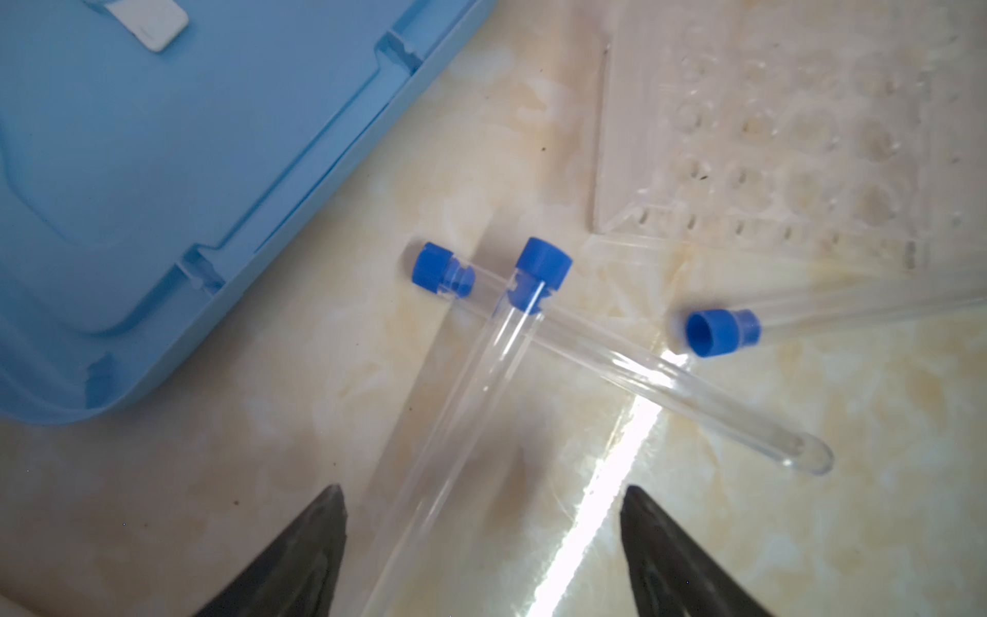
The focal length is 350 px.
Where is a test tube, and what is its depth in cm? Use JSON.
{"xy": [776, 320], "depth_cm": 13.4}
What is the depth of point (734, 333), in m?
0.119
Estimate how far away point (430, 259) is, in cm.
12.2
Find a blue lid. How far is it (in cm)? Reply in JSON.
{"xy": [721, 330], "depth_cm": 11.9}
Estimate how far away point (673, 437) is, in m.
0.130
